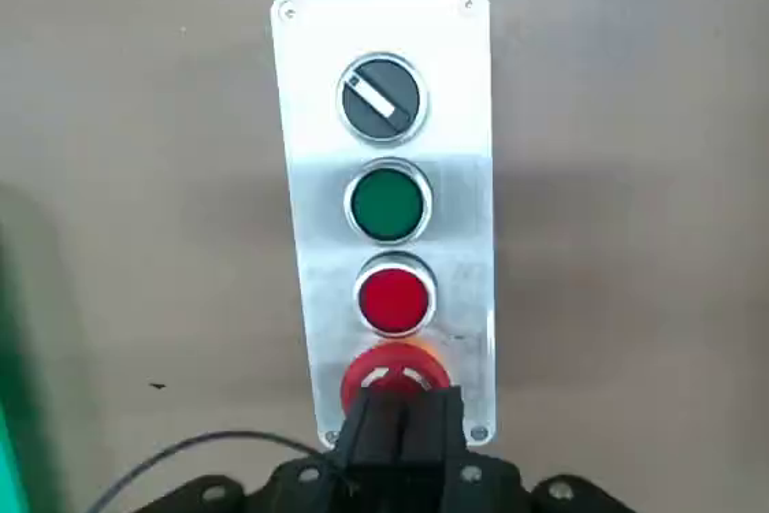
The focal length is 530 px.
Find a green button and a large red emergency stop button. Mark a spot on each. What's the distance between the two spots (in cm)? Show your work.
Green button: pixel (387, 204), depth ≈ 17.3 cm
Large red emergency stop button: pixel (405, 368), depth ≈ 17.5 cm
Gap across the image ≈ 5.4 cm
Depth gap = 17.5 − 17.3 = 0.2 cm
Straight-line distance = √(gap across the image² + depth gap²) = √(5.4² + 0.2²) = 5.4 cm
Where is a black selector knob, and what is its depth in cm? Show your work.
Location: (381, 101)
Edges: (366, 62), (397, 138)
Size in pixels = √((397 − 366)² + (138 − 62)²) = 82 px
Actual size ≈ 2.5 cm
Distance from the camera = focal length × actual size ÷ size in pixels = 530 × 2.5 ÷ 82 = 16.2 cm
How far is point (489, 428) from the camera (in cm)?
20.6
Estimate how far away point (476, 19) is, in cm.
16.8
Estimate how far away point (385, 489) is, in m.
0.118
